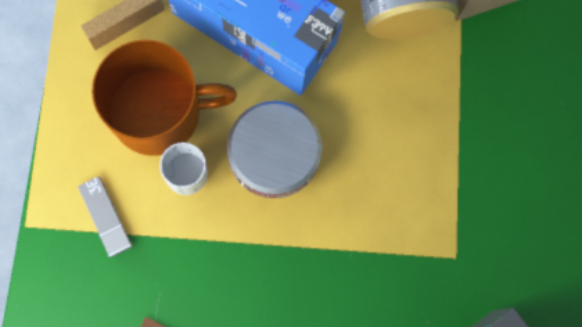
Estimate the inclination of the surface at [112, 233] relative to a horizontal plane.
Approx. 0°.

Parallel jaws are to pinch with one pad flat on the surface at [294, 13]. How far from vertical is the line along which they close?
Approx. 0°.

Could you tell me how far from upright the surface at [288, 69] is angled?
Approx. 0°.

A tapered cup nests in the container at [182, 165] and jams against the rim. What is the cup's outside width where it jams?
Approx. 3.8 cm.

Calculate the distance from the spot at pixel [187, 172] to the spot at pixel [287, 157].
Approx. 9.5 cm.

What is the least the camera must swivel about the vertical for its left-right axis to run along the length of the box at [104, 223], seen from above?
Approx. 63°.

